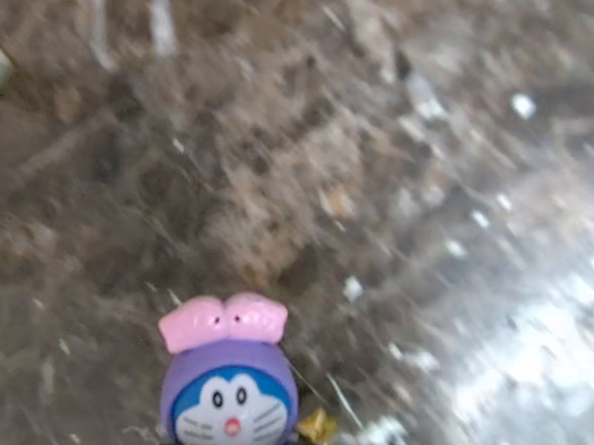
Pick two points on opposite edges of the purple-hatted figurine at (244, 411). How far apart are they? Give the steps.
Physical size ≈ 2.8 cm
Opposite edges: (160, 416), (297, 408)
Apparent size = √((297 - 160)² + (416 - 408)²) = 137 px
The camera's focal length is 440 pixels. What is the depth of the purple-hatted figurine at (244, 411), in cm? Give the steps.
Distance = focal length · physical size / apparent size = 440 · 2.8 / 137 = 9.0 cm
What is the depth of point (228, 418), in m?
0.09
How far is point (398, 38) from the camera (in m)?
0.10
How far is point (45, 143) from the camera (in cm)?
12.0
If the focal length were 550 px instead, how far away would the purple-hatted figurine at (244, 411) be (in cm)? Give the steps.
Distance = focal length · physical size / apparent size = 550 · 2.8 / 137 = 11.2 cm
